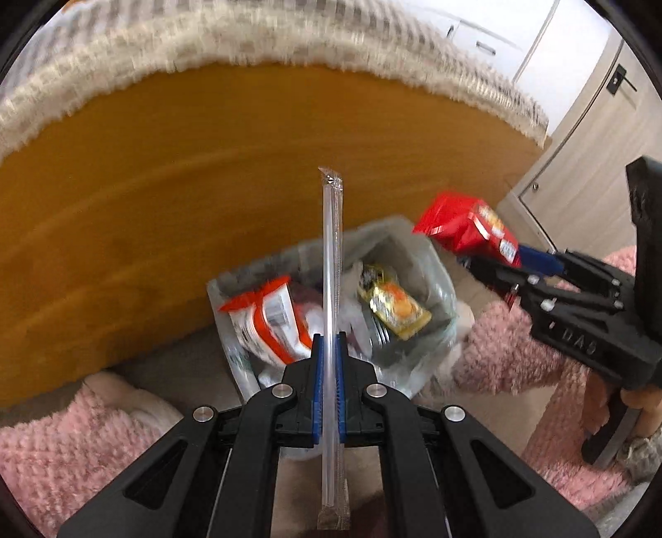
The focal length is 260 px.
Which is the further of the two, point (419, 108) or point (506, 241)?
point (419, 108)

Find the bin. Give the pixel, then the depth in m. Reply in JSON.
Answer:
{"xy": [438, 281], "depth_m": 0.312}

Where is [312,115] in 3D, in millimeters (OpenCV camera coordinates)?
(-10, -113, 151)

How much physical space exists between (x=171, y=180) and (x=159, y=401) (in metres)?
0.287

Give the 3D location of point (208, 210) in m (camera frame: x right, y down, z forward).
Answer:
(-0.092, -0.053, 0.176)

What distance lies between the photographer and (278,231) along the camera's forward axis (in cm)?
25.0

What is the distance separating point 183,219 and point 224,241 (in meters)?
0.052

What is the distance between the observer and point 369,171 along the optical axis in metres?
0.240

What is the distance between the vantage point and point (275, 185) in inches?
7.69

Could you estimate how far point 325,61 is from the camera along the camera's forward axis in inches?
4.47

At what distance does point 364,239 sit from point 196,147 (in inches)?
9.69

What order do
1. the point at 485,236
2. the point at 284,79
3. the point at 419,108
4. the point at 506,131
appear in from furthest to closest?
the point at 506,131 > the point at 419,108 > the point at 485,236 > the point at 284,79

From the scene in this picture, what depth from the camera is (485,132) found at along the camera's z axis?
268 millimetres

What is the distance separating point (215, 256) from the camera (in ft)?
0.747

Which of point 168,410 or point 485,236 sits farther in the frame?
point 168,410

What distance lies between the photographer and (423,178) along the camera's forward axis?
1.009 feet

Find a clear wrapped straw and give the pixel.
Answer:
[331, 256]

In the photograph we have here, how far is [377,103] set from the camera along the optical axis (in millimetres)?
164

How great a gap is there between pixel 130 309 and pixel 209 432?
0.233 meters
